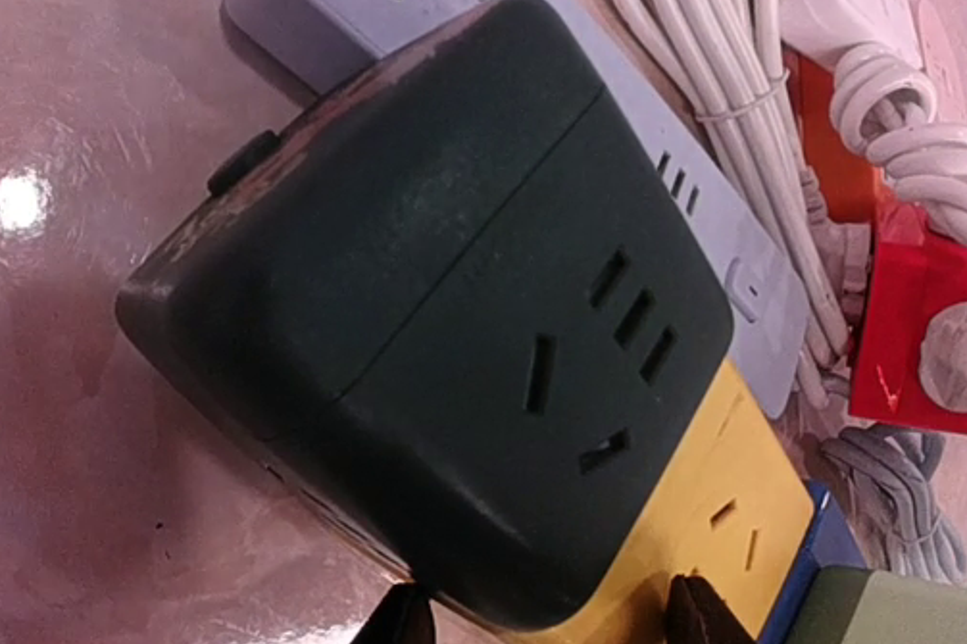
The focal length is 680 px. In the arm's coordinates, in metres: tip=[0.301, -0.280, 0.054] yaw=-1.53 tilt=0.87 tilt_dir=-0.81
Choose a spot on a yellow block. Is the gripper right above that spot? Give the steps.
Yellow block: at (725, 516)
Where the gripper would land: (546, 608)
Error right in the picture ≈ 0.029 m
Error up in the picture ≈ 0.011 m
Picture right, in the arm's axes = (cos(yaw), sin(yaw)) = (cos(-1.53), sin(-1.53)) = (0.041, -0.999)
Picture up, in the arm's axes = (-sin(yaw), cos(yaw)) = (0.999, 0.041)
Move = error right × picture right + error up × picture up = 0.029 × (0.041, -0.999) + 0.011 × (0.999, 0.041) = (0.012, -0.029) m
Target = tip + move = (0.301, -0.280) + (0.012, -0.029) = (0.313, -0.309) m
Length of the move = √(0.012² + (-0.029)²) = 0.031 m
Lined up (within 0.02 m)? 0.031 ≥ 0.02, so no
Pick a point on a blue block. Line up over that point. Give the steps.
Blue block: at (829, 544)
Where the gripper would land: (546, 608)
Error right in the picture ≈ 0.071 m
Error up in the picture ≈ -0.007 m (as if seen from straight overhead; perspective puts the point's pixel above the landing spot)
Picture right, in the arm's axes = (cos(yaw), sin(yaw)) = (cos(-1.53), sin(-1.53)) = (0.041, -0.999)
Picture up, in the arm's axes = (-sin(yaw), cos(yaw)) = (0.999, 0.041)
Move = error right × picture right + error up × picture up = 0.071 × (0.041, -0.999) + (-0.007) × (0.999, 0.041) = (-0.004, -0.071) m
Target = tip + move = (0.301, -0.280) + (-0.004, -0.071) = (0.297, -0.351) m
Length of the move = √((-0.004)² + (-0.071)²) = 0.071 m
Lined up already (within 0.02 m)? 0.071 ≥ 0.02, so no
